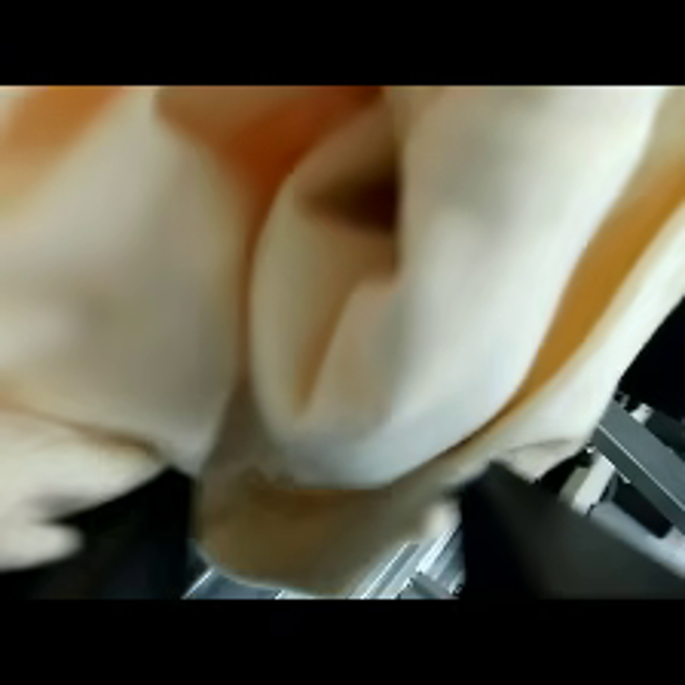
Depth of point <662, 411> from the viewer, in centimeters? 62.1 centimeters
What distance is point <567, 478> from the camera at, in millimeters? 737 millimeters
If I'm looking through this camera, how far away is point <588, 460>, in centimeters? 65.1 centimeters
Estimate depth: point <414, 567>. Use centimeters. 40.3 centimeters
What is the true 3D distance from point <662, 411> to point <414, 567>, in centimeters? 33.0 centimeters
